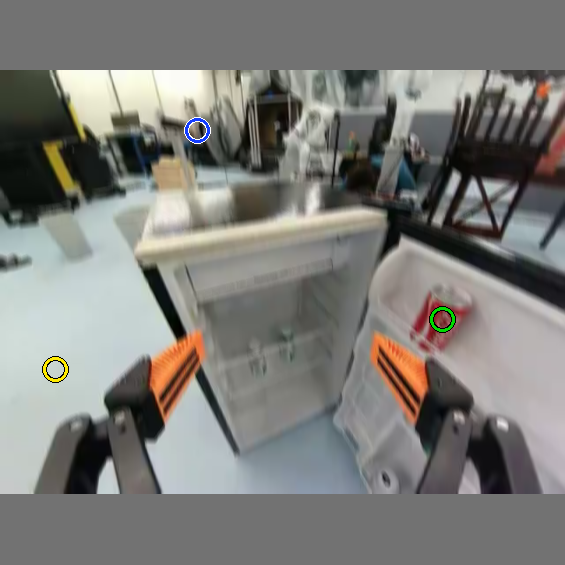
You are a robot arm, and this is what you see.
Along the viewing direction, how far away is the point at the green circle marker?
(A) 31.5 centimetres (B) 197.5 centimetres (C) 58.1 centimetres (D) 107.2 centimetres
(A) 31.5 centimetres
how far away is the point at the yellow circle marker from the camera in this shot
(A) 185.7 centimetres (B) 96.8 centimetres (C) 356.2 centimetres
(B) 96.8 centimetres
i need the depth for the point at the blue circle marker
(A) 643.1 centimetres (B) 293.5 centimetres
(A) 643.1 centimetres
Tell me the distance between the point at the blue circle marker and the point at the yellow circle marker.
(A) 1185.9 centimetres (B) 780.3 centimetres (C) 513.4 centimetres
(B) 780.3 centimetres
